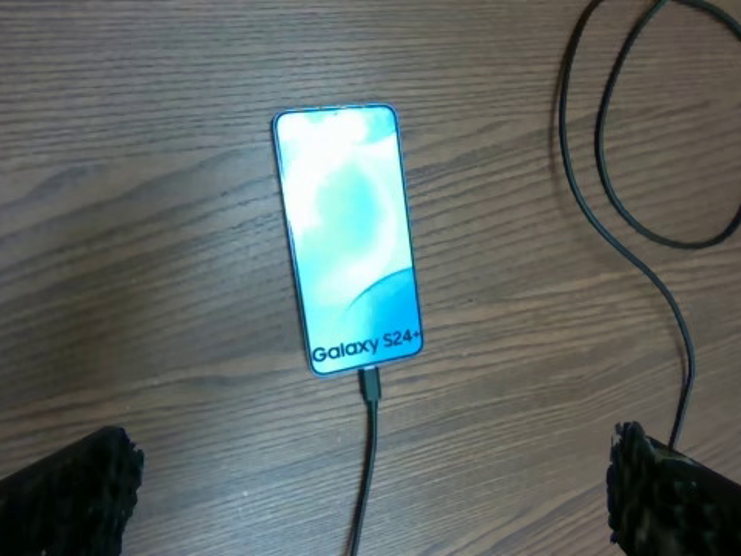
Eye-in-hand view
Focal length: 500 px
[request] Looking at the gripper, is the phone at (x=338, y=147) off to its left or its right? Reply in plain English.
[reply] With respect to the fingers, the phone is located on the left.
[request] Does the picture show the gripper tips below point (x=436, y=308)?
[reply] Yes.
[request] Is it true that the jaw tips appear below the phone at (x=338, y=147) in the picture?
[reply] Yes.
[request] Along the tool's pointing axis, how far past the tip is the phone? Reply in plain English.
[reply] Projected onto the approach axis, the distance from the fingertips to the phone comes to 230 mm.
